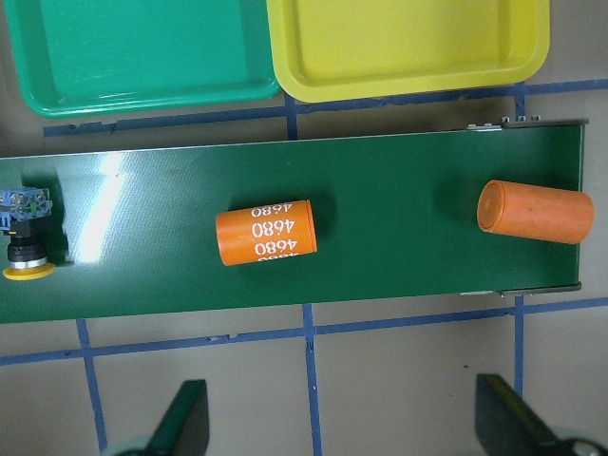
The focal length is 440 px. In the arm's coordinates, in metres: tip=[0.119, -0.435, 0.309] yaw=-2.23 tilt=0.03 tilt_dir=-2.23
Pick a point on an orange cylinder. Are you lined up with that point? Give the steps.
Orange cylinder: pixel (273, 232)
Going straight down, the gripper lands at: (310, 261)
Error right in the image ≈ -0.032 m
Error up in the image ≈ 0.032 m
Image right, in the arm's axes = (cos(yaw), sin(yaw)) = (cos(-2.23), sin(-2.23)) = (-0.612, -0.790)
Image up, in the arm's axes = (-sin(yaw), cos(yaw)) = (0.790, -0.612)
Move = error right · image right + error up · image up = -0.032 · (-0.612, -0.790) + 0.032 · (0.790, -0.612) = (0.045, 0.006) m
Target = tip + move = (0.119, -0.435) + (0.045, 0.006) = (0.164, -0.429) m
Length of the move = √(0.045² + 0.006²) = 0.045 m
Lined up (within 0.02 m)? 0.045 ≥ 0.02, so no
